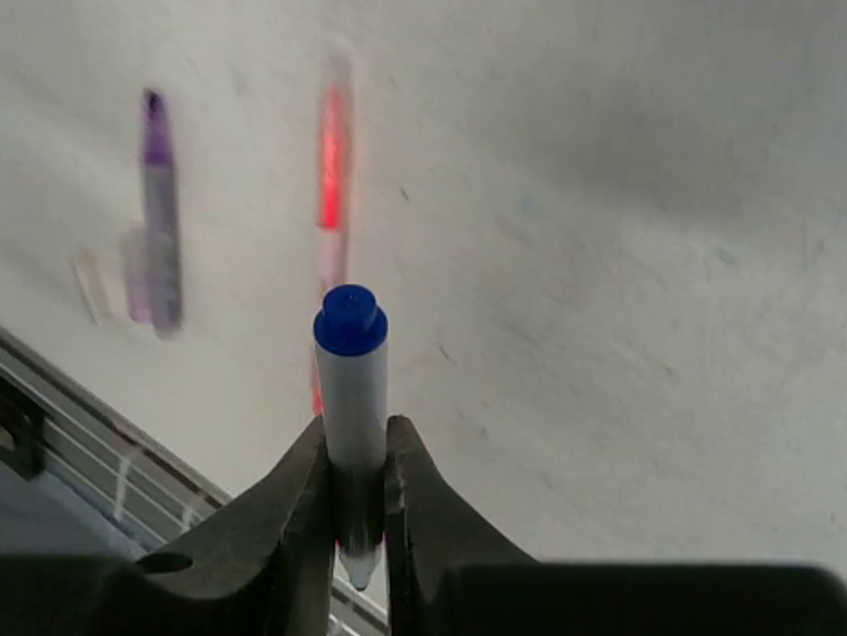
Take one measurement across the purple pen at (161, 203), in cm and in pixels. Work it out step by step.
True size ≈ 10.0 cm
Edges: (157, 93), (166, 333)
Apparent size = √((166 - 157)² + (333 - 93)²) = 240 px
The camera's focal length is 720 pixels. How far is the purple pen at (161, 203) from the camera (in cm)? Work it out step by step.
Depth = focal length × true size / apparent size = 720 × 10.0 / 240 = 30.0 cm
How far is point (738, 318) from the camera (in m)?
0.198
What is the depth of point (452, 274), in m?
0.237
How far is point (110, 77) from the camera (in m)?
0.267
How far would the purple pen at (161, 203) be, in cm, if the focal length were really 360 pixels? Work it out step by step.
Depth = focal length × true size / apparent size = 360 × 10.0 / 240 = 15.0 cm
